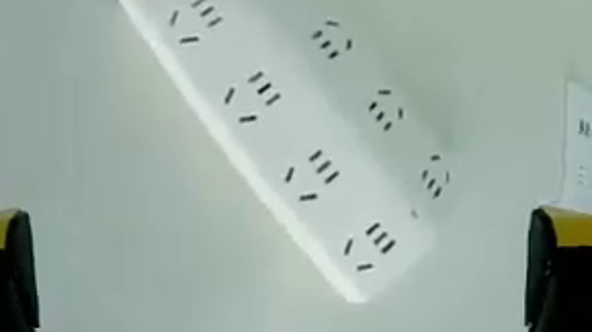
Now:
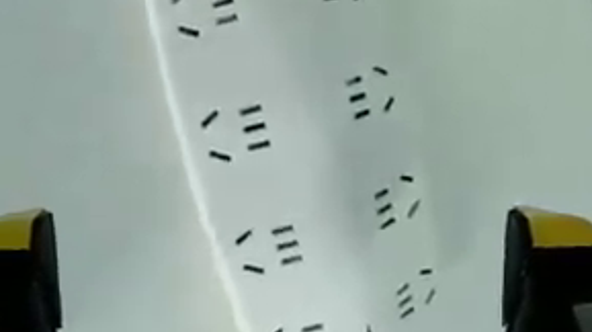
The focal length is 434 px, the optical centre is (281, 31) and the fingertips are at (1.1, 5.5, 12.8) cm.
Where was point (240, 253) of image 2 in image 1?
[292, 188]
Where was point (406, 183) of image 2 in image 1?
[386, 95]
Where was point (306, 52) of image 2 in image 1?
[277, 26]
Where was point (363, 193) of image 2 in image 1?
[359, 110]
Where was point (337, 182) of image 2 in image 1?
[337, 107]
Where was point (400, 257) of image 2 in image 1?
[409, 150]
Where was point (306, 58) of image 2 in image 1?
[279, 31]
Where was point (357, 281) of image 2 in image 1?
[387, 177]
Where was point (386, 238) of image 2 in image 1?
[391, 138]
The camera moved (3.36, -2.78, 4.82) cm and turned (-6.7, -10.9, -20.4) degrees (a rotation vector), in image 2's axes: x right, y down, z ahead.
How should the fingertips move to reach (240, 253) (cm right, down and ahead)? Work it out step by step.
Match in image 1: (292, 188)
Lens distortion: too large to triangulate
Depth ≈ 14.2 cm
Right of the camera ≈ -1.5 cm
Down from the camera ≈ 8.0 cm
Offset = (right, down, depth) - fingertips = (-1.5, 8.0, 14.2) - (1.1, 5.5, 12.8) = (-2.6, 2.5, 1.4) cm
Between the fingers? no
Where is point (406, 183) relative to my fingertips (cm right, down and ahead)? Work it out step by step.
Match in image 1: (386, 95)
Lens distortion: too large to triangulate
Depth ≈ 16.1 cm
Right of the camera ≈ 5.0 cm
Down from the camera ≈ 6.1 cm
Offset = (right, down, depth) - fingertips = (5.0, 6.1, 16.1) - (1.1, 5.5, 12.8) = (3.9, 0.6, 3.3) cm
Between the fingers? no
